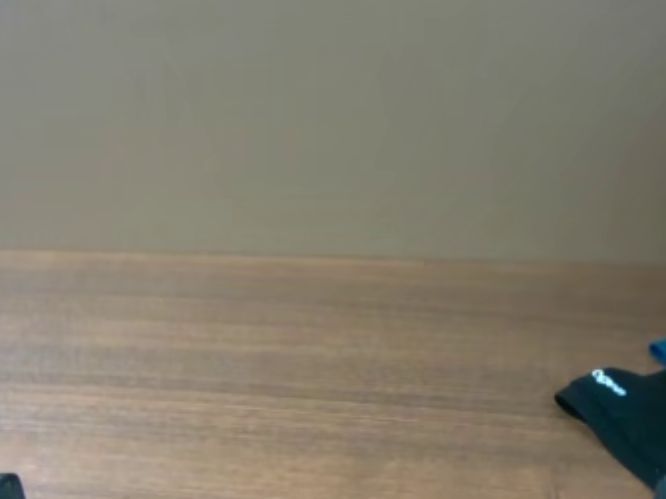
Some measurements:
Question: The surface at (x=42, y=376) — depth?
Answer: 46.5 centimetres

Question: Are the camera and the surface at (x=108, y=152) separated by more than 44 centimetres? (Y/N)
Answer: Y

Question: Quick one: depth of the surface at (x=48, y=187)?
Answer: 64.9 centimetres

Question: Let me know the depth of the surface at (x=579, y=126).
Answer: 55.1 centimetres

